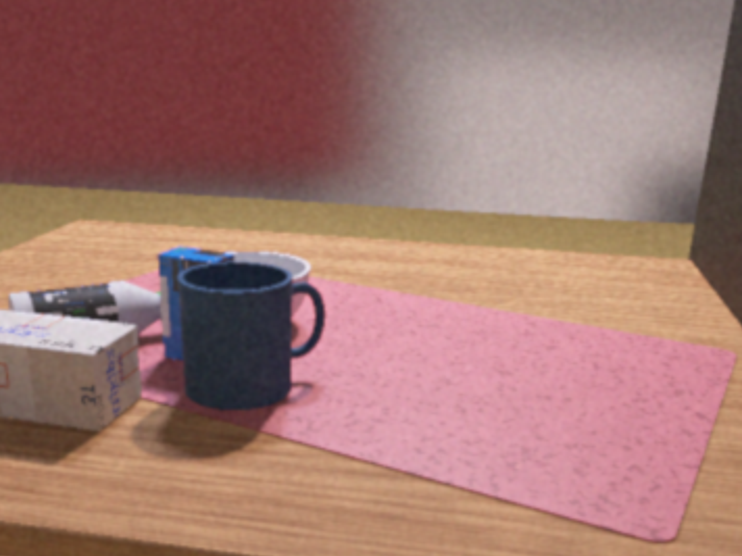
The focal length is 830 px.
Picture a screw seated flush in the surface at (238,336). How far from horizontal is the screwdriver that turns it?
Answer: Approx. 0°.
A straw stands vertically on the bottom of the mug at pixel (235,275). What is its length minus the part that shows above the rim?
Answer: Approx. 3.7 inches.
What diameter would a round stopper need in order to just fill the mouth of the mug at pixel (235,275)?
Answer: Approx. 3.3 inches.
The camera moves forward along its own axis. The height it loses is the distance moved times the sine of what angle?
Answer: Approx. 16°.
